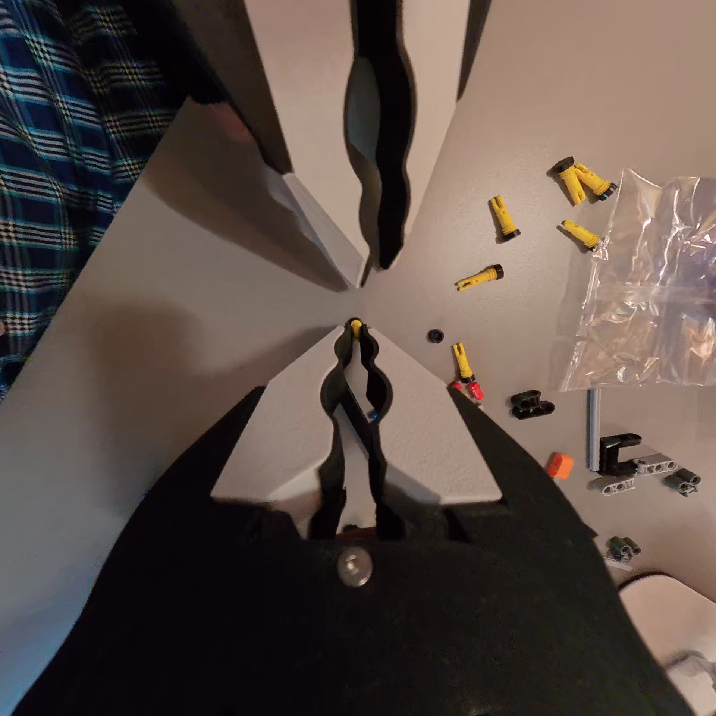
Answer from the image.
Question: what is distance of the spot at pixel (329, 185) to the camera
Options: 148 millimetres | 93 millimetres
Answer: 93 millimetres

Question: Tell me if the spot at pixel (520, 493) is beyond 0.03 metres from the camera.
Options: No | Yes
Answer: Yes

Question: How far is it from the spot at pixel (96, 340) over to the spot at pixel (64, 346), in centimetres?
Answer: 1.6 centimetres

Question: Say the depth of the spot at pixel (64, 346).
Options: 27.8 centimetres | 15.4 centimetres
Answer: 15.4 centimetres

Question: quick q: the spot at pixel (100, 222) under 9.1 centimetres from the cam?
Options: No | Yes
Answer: No

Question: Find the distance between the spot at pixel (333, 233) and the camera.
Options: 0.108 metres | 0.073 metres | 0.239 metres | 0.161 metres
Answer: 0.108 metres

